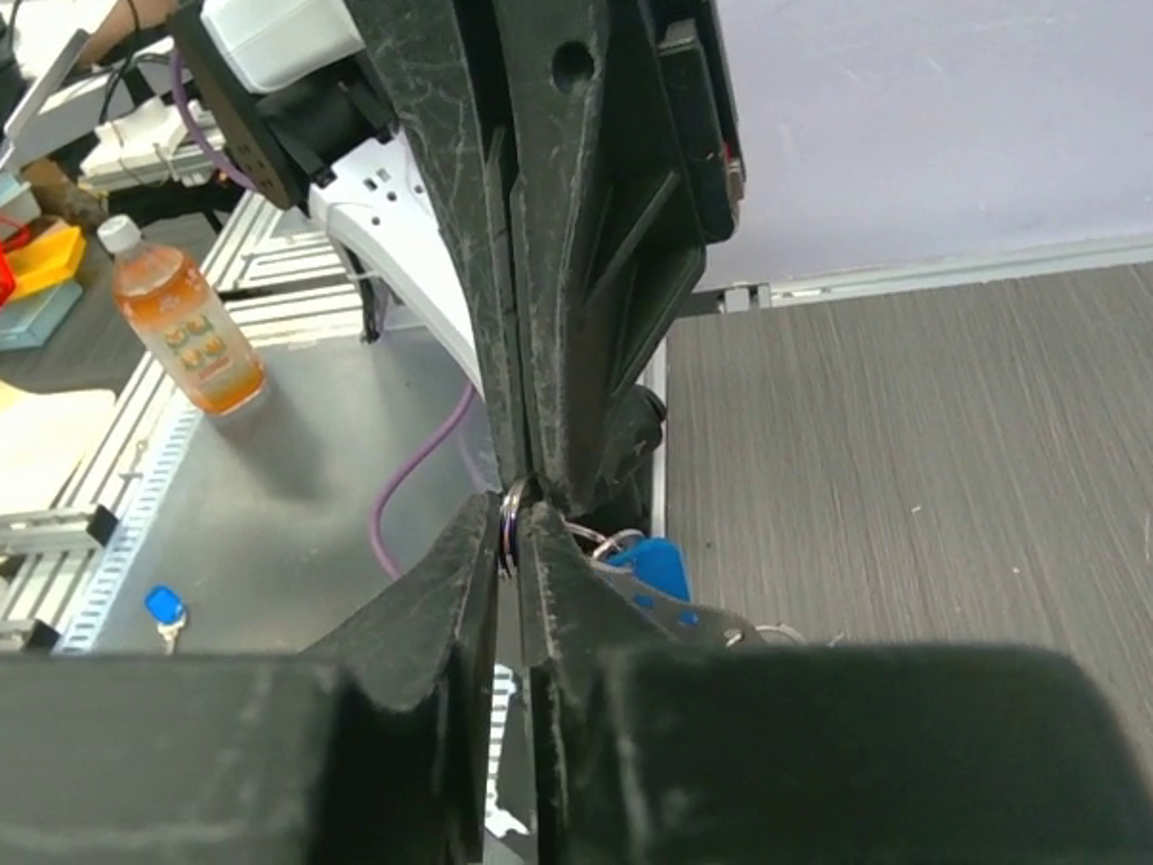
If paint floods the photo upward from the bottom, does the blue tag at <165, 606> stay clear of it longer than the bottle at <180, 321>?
no
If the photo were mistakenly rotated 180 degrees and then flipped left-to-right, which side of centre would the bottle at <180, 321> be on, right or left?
left
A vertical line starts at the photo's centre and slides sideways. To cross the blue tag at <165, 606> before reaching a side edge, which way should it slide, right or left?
left
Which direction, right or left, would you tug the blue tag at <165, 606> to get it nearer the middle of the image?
right
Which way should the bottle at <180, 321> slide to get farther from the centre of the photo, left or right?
left
